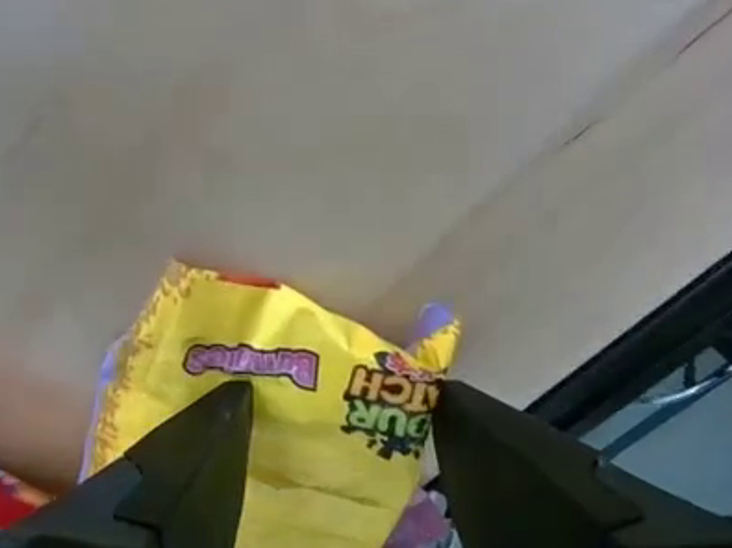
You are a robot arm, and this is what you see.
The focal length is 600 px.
From the fingertips, the distance to the yellow candy packet located at (347, 389) comes to 0.3 inches.
